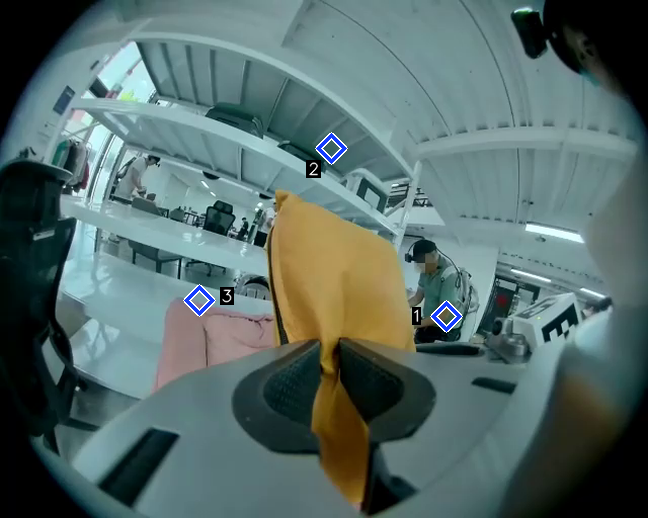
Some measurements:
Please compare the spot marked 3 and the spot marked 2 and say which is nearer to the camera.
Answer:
the spot marked 3
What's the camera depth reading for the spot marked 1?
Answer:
100.3 cm
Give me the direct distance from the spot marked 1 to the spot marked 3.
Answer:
175.8 cm
